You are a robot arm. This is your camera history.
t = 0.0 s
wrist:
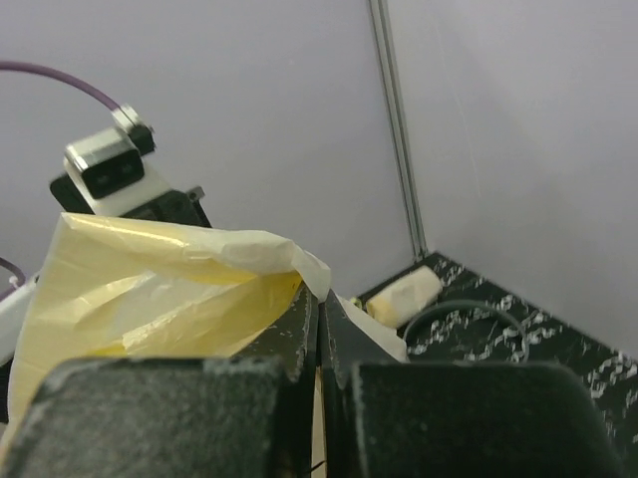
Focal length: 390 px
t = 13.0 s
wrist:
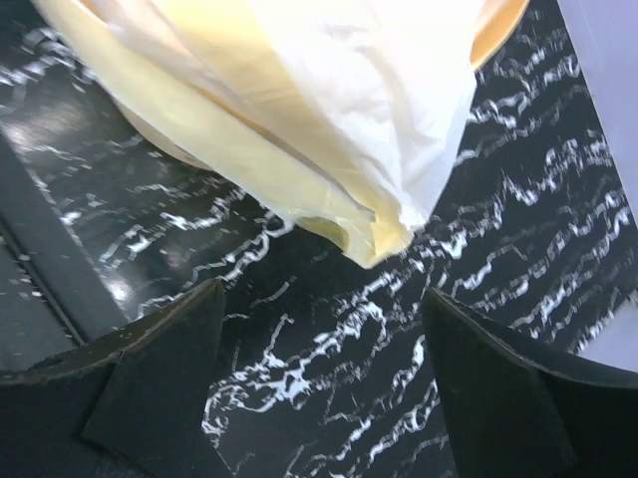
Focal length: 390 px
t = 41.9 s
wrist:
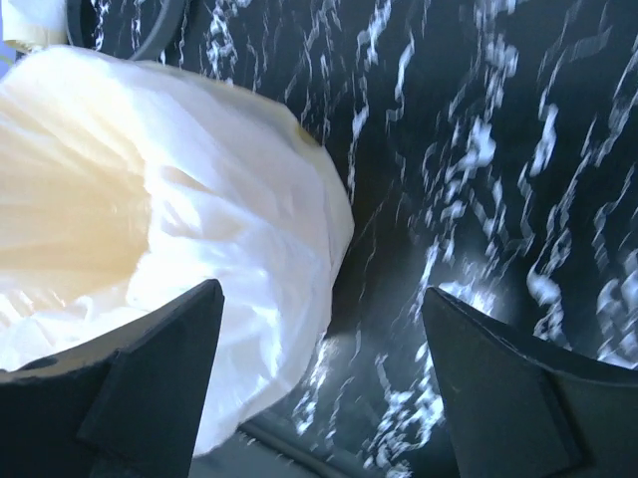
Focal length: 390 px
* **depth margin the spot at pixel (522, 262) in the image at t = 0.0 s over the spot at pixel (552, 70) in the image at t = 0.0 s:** 24.8 centimetres.
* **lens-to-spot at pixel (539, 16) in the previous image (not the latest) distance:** 55.3 centimetres.
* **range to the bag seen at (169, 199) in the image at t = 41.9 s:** 19.7 centimetres.
